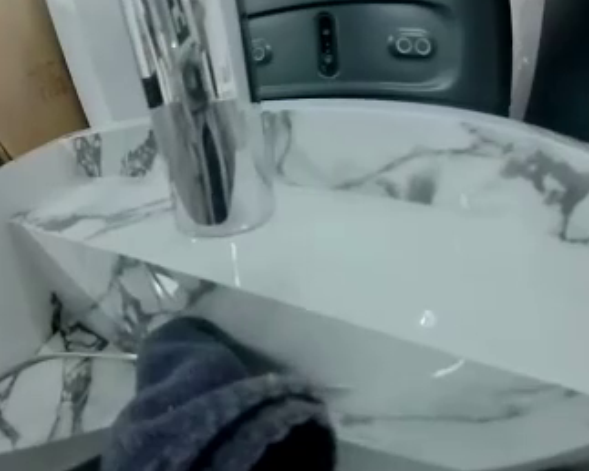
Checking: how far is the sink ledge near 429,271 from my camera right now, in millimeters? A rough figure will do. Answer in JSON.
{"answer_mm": 97}

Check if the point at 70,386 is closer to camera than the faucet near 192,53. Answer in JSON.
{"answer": false}

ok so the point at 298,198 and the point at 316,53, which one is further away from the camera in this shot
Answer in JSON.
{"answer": "point at 316,53"}

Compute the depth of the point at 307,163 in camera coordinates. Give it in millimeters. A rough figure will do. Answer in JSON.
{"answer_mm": 140}

